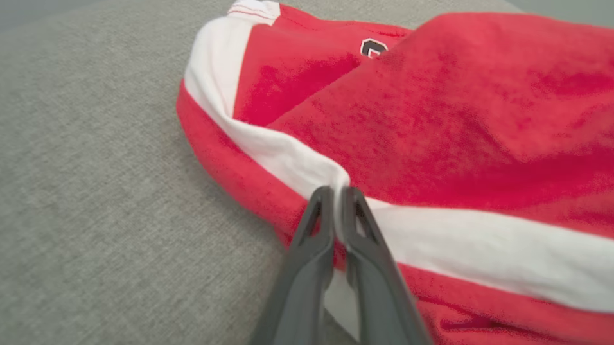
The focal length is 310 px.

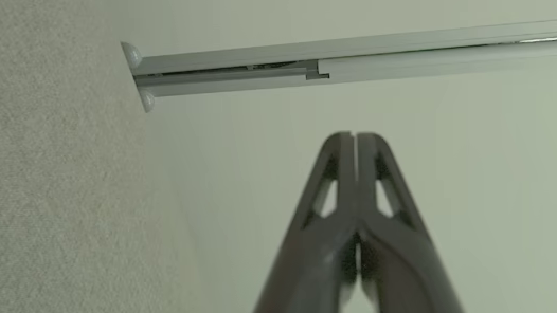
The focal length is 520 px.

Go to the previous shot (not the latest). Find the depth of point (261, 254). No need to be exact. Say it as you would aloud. One hundred seventeen millimetres
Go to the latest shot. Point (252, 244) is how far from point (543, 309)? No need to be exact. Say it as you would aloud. Six hundred sixteen millimetres
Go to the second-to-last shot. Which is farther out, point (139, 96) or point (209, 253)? Point (139, 96)
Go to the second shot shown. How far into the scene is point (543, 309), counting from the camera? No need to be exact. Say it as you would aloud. One thousand twenty-six millimetres
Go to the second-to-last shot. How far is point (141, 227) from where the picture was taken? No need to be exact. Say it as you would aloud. One hundred fourteen millimetres
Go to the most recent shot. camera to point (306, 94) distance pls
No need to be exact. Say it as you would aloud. Seven hundred eighty millimetres
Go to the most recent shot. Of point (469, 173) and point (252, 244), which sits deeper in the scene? Point (252, 244)
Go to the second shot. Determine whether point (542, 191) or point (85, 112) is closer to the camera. Point (85, 112)
